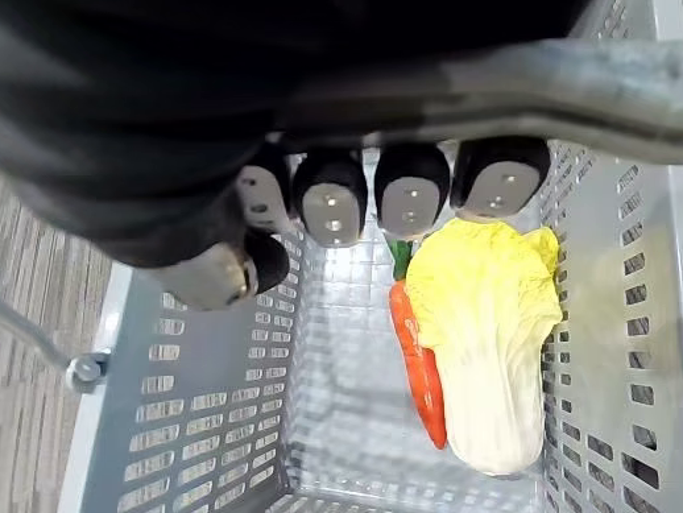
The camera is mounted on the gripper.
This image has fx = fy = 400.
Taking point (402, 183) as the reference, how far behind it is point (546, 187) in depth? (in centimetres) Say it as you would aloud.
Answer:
twenty-one centimetres
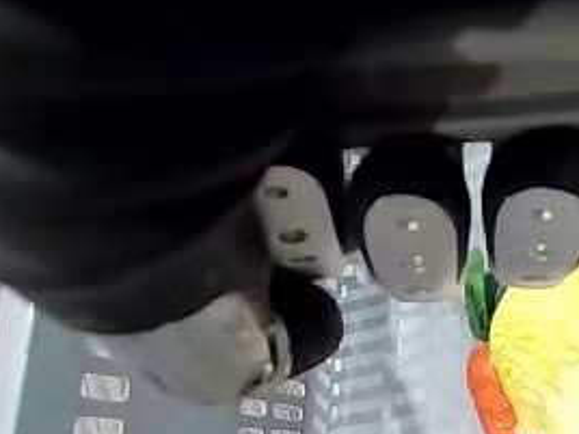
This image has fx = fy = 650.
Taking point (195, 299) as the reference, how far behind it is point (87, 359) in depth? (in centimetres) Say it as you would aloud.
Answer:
fifteen centimetres
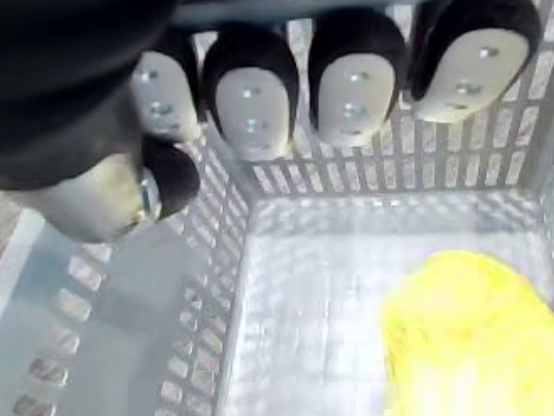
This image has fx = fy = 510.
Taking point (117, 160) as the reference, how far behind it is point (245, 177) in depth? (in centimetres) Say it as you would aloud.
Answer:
twenty-nine centimetres
